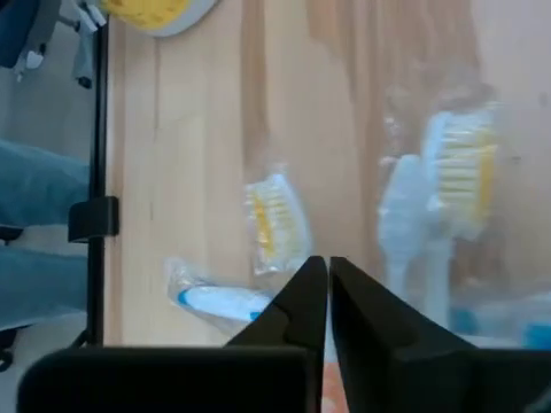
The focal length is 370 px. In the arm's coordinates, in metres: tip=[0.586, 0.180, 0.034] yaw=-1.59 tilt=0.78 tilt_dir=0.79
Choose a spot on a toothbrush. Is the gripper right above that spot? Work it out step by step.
Toothbrush: at (402, 207)
Going straight down, the gripper lands at: (374, 269)
Offset right in the image ≈ 0.014 m
Offset up in the image ≈ 0.021 m
Image right, in the arm's axes = (cos(yaw), sin(yaw)) = (cos(-1.59), sin(-1.59)) = (-0.019, -1.000)
Image up, in the arm's axes = (-sin(yaw), cos(yaw)) = (1.000, -0.019)
Move = offset right × image right + offset up × image up = 0.014 × (-0.019, -1.000) + 0.021 × (1.000, -0.019) = (0.021, -0.014) m
Goal = tip + move = (0.586, 0.180) + (0.021, -0.014) = (0.607, 0.166) m
Distance to move = √(0.021² + (-0.014)²) = 0.025 m
Lined up (within 0.02 m)? 0.025 ≥ 0.02, so no
